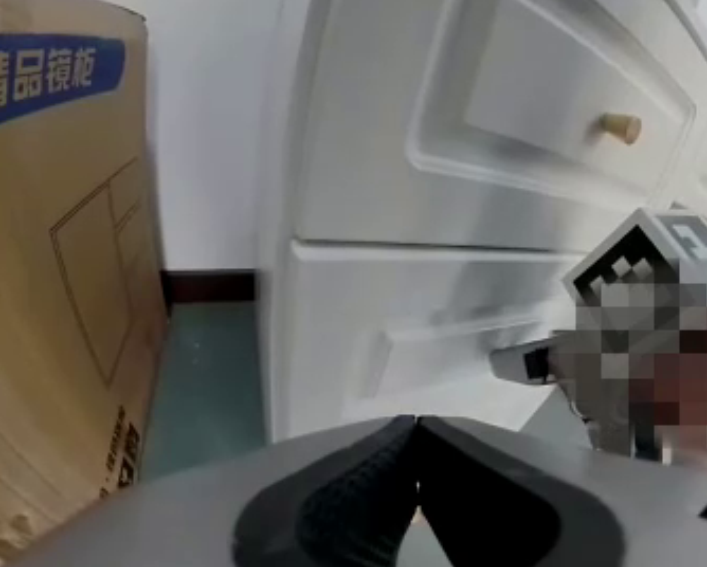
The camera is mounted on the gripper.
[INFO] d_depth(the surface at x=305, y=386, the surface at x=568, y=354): 6.0 centimetres.
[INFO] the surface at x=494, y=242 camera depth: 20.0 centimetres.
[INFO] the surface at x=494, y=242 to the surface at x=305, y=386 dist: 16.8 centimetres.
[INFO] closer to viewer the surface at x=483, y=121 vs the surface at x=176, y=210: The surface at x=483, y=121.
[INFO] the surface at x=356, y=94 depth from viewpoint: 12.7 centimetres.
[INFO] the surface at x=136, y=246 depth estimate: 54.3 centimetres.
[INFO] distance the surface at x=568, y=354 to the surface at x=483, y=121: 15.1 centimetres.
